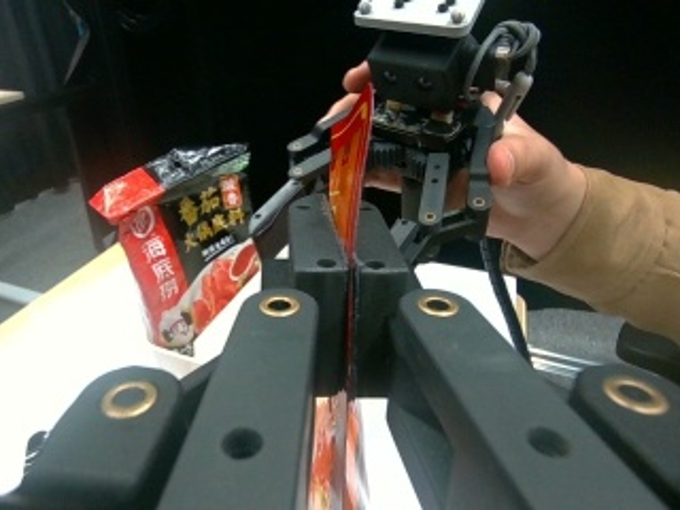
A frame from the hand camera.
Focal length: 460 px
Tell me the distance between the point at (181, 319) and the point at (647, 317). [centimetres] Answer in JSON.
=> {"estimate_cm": 37.7}
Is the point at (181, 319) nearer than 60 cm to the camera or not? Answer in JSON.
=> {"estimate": true}
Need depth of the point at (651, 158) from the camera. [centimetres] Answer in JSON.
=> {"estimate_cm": 91.6}
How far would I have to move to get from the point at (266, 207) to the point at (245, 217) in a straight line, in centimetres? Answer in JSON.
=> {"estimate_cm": 24.9}
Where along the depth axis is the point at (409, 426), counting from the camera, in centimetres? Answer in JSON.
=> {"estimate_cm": 7.7}
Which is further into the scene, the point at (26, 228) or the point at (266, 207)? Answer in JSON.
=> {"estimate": "point at (26, 228)"}
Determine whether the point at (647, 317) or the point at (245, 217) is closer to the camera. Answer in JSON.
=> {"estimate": "point at (647, 317)"}
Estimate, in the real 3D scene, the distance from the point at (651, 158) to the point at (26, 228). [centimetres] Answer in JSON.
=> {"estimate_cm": 240.2}
